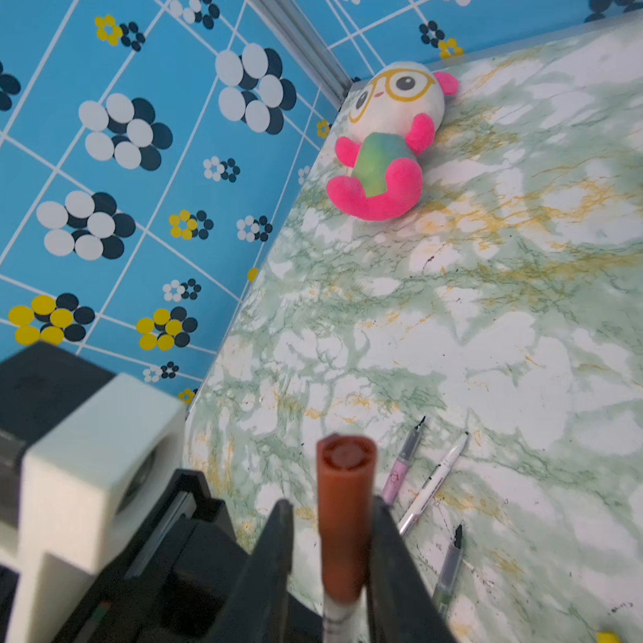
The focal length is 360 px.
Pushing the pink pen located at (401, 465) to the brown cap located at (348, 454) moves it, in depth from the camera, closer
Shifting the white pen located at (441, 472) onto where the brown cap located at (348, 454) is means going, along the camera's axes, 9.0 centimeters to the left, 9.8 centimeters up and 22.5 centimeters back.
